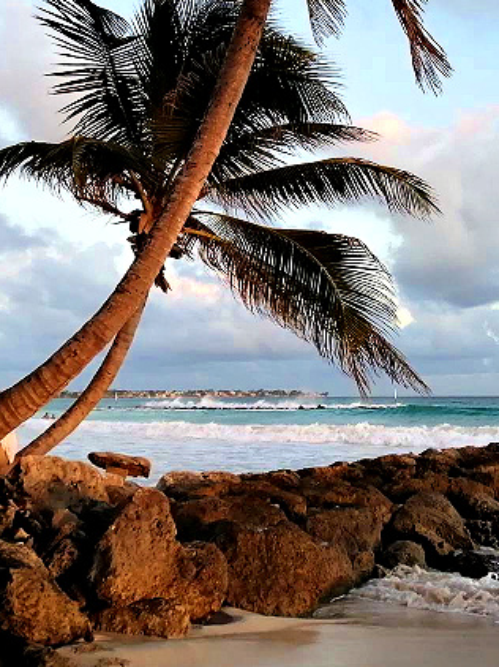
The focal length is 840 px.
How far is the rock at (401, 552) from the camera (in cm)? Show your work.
Opposite edges: (381, 554), (425, 553)
Real size ≈ 36.6 cm
Size in the image = sqrt((425 - 381)^2 + (554 - 553)^2) = 44 px
Depth = focal length * real size / size in the image = 840 * 36.6 / 44 = 698.7 cm
